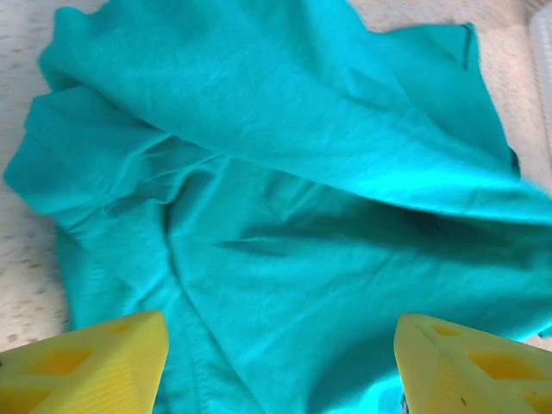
If you stretched a string from pixel x=343, y=228 straight to pixel x=454, y=400, how long would it be (cm)? Roughly is fine.

15cm.

If you stretched a string from pixel x=197, y=323 straight to pixel x=344, y=342, how long would it be (cm)? Roughly is fine.

8cm.

If you stretched a string from pixel x=264, y=356 straight to pixel x=212, y=142, how long would it be (cm)? Roughly is fine.

11cm.

From the camera's point of view, how much farther is pixel x=34, y=298 than pixel x=454, y=400 (cm)? Roughly is fine.

8cm.

Is it pixel x=212, y=142 or pixel x=344, y=342 that's closer to the camera?

Pixel x=212, y=142.

Depth to pixel x=343, y=228, please. [cm] Roughly is fine.

21cm.

Does the gap between the lens and pixel x=197, y=323 exceed 8cm? Answer yes or no.

Yes.

